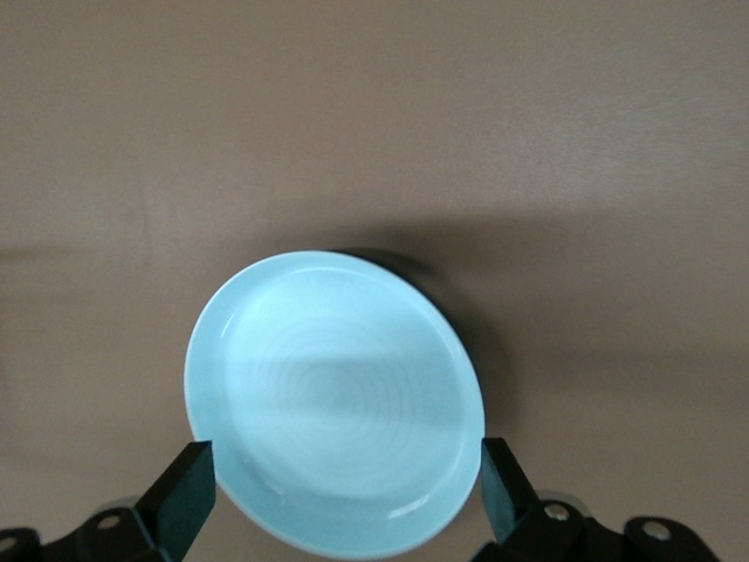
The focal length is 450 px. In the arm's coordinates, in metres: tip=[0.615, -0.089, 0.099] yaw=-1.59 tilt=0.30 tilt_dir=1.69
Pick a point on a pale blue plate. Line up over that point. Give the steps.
Pale blue plate: at (331, 386)
Where the gripper would land: (409, 360)
Offset right in the image ≈ -0.050 m
Offset up in the image ≈ -0.022 m
Image right, in the arm's axes = (cos(yaw), sin(yaw)) = (cos(-1.59), sin(-1.59)) = (-0.019, -1.000)
Image up, in the arm's axes = (-sin(yaw), cos(yaw)) = (1.000, -0.019)
Move = offset right * image right + offset up * image up = -0.050 * (-0.019, -1.000) + (-0.022) * (1.000, -0.019) = (-0.021, 0.050) m
Goal = tip + move = (0.615, -0.089) + (-0.021, 0.050) = (0.594, -0.039) m
Length of the move = sqrt((-0.021)^2 + 0.050^2) = 0.054 m
Already lined up (within 0.02 m)? 0.054 >= 0.02, so no
